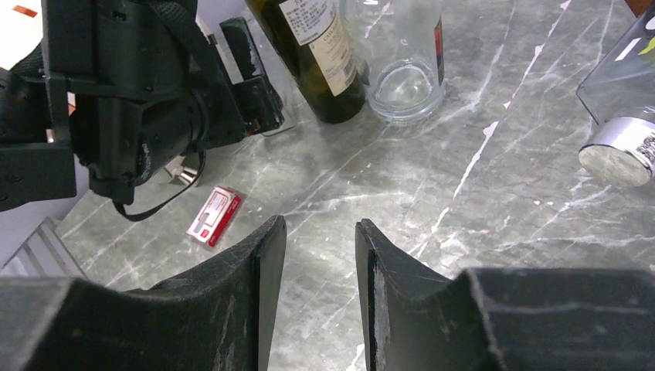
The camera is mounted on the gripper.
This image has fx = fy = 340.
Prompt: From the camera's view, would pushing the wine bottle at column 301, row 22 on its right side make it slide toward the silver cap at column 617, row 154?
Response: no

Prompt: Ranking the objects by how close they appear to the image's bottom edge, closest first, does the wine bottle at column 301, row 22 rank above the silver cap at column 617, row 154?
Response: no

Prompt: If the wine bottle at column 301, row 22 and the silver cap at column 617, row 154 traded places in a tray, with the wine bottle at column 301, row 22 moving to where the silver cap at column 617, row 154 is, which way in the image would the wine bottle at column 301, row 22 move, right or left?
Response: right

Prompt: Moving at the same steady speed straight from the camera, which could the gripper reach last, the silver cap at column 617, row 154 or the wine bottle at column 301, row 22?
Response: the wine bottle

